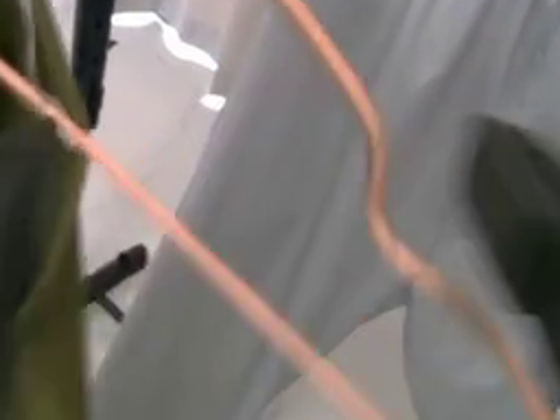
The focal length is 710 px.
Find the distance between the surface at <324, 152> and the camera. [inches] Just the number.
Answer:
19.2
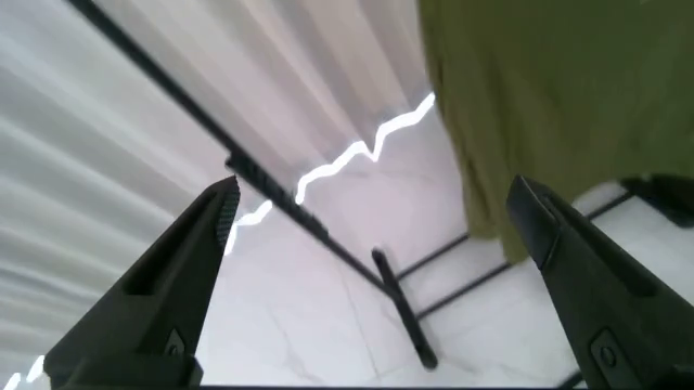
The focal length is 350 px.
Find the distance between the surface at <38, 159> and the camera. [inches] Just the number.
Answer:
43.6
